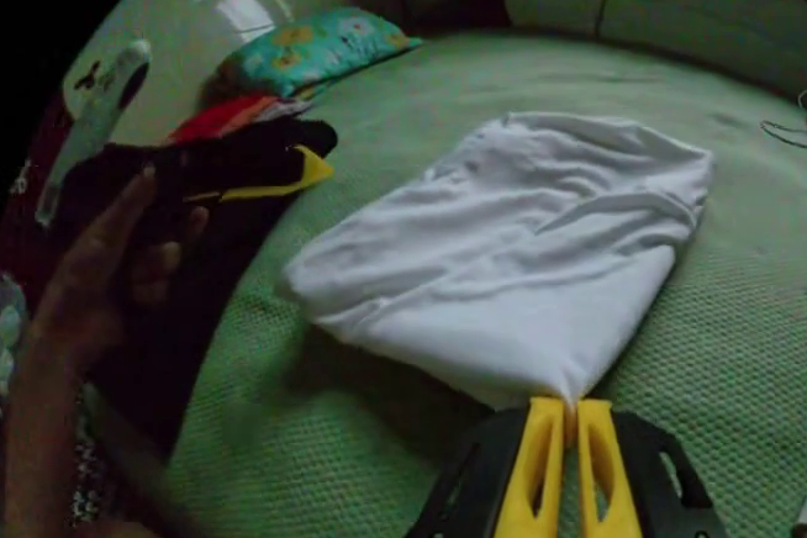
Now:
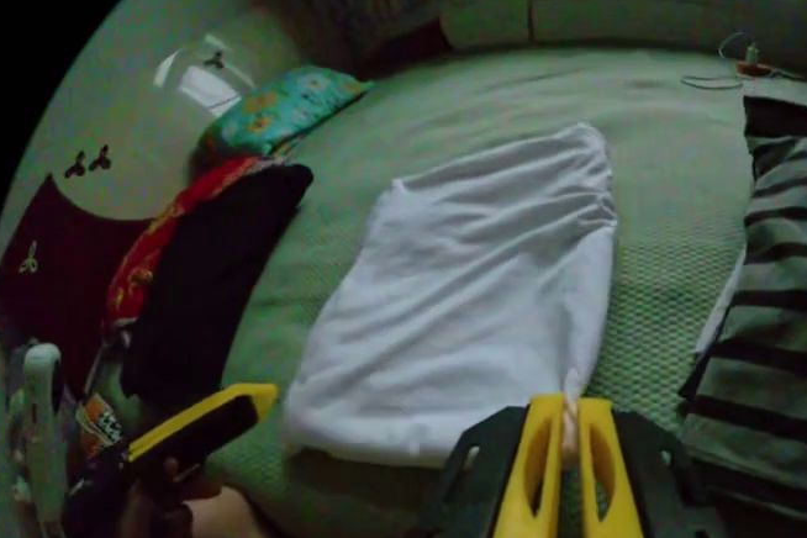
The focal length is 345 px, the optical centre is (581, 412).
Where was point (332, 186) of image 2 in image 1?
[358, 153]
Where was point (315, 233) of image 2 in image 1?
[330, 215]
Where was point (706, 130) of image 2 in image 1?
[800, 202]
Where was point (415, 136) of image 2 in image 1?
[469, 112]
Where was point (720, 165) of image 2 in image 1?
out of view
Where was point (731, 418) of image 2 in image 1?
out of view
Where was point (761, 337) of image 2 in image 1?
out of view
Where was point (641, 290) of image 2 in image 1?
[755, 429]
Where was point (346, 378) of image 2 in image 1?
moved
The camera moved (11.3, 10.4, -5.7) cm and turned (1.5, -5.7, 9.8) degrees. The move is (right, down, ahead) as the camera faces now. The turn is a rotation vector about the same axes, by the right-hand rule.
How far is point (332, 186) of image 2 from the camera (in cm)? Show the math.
Same point in image 1: (358, 153)
Lens distortion: too large to triangulate
Estimated depth ≈ 47.0 cm
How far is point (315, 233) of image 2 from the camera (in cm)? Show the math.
Same point in image 1: (330, 215)
Lens distortion: too large to triangulate
Estimated depth ≈ 41.2 cm
